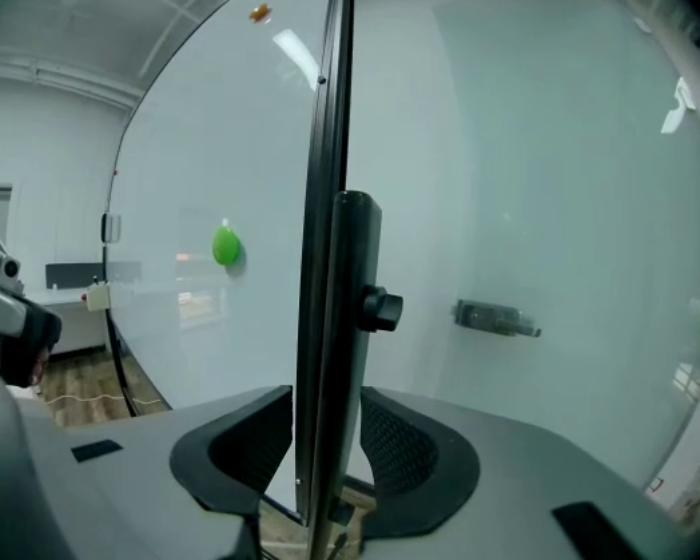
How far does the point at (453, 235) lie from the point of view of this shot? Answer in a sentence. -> From the lens, the point at (453, 235) is about 54.6 centimetres away.
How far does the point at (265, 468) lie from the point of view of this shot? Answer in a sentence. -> From the lens, the point at (265, 468) is about 6.6 centimetres away.
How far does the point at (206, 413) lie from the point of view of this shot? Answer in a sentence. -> From the lens, the point at (206, 413) is about 5.8 centimetres away.
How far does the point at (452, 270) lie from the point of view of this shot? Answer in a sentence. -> From the lens, the point at (452, 270) is about 55.3 centimetres away.
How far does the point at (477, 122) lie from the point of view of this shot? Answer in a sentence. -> From the lens, the point at (477, 122) is about 48.8 centimetres away.
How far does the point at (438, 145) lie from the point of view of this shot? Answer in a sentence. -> From the lens, the point at (438, 145) is about 53.7 centimetres away.
